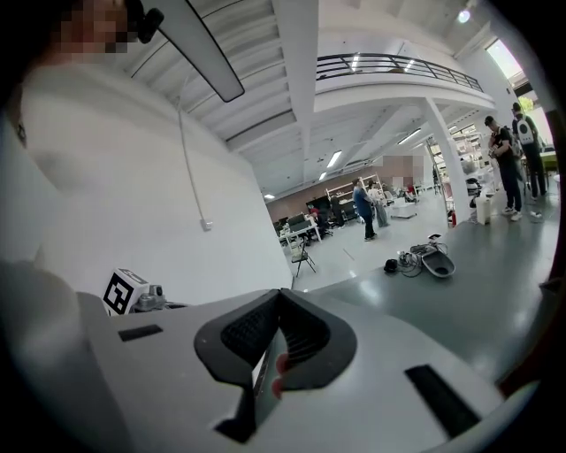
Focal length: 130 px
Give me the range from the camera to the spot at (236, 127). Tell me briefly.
I'd estimate 1.63 metres.

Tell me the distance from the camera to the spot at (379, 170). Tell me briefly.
Close to 4.94 metres.

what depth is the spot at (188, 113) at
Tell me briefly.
The camera is 1.02 metres from the spot at (188, 113).

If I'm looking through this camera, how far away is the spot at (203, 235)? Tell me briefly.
I'd say 0.90 metres.

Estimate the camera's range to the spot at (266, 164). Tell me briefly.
It's 3.33 metres away.

